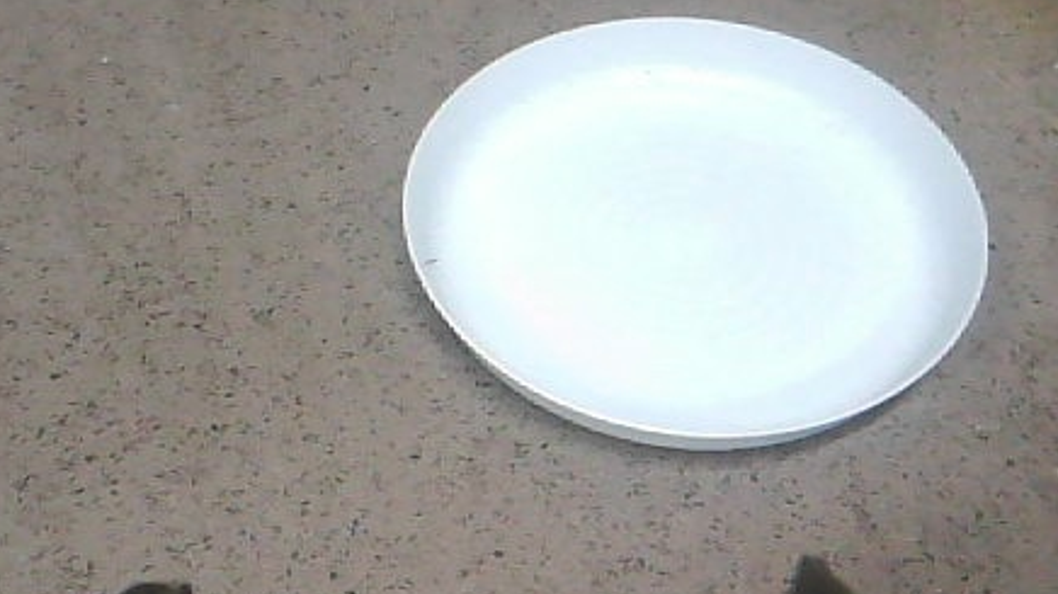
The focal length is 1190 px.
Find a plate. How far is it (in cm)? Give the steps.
Position in the image: (702, 236)
Edge pixels: (406, 232), (986, 232)
Apparent size = 986 - 406 = 580 px
Actual size ≈ 18.1 cm
Depth = focal length · actual size / apparent size = 1190 · 18.1 / 580 = 37.1 cm
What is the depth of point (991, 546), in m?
0.33
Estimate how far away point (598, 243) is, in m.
0.39
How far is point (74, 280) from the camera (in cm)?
38.2
